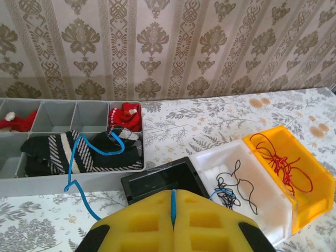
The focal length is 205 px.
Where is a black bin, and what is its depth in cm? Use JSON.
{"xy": [157, 183], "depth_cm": 37.0}
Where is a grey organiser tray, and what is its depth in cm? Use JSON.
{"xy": [57, 110], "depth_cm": 38.8}
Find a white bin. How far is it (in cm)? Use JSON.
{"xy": [220, 151], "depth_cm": 38.2}
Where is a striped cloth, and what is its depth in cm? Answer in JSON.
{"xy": [52, 152], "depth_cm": 31.0}
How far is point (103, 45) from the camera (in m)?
0.415
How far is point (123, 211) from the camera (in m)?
0.073
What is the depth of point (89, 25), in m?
0.378
